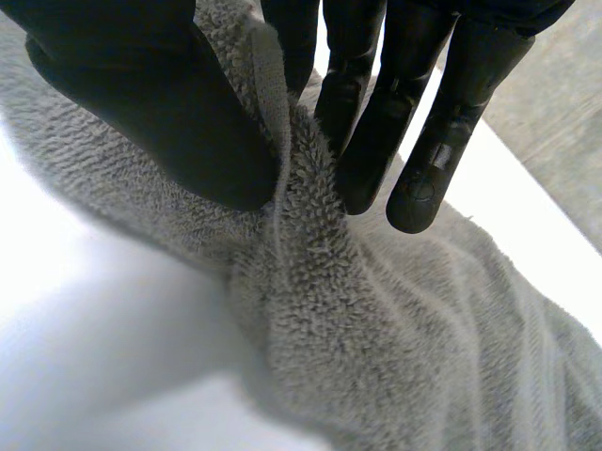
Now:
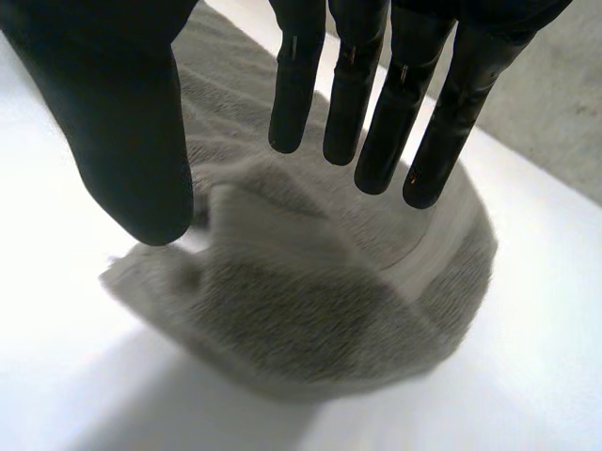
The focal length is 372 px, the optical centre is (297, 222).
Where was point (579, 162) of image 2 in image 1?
out of view
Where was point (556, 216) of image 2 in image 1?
out of view
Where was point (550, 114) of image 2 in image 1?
out of view
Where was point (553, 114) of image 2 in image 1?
out of view
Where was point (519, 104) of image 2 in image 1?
out of view
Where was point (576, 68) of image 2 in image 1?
out of view
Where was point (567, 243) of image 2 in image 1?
out of view
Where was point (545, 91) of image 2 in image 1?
out of view
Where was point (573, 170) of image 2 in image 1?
out of view
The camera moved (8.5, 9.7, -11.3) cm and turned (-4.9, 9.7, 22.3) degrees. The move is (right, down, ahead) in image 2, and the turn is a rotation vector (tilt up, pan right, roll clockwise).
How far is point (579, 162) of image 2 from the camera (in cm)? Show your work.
In image 1: out of view, so can't triangulate
Depth ≈ 61.9 cm
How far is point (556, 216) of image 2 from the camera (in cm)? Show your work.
In image 1: out of view, so can't triangulate
Depth ≈ 52.5 cm
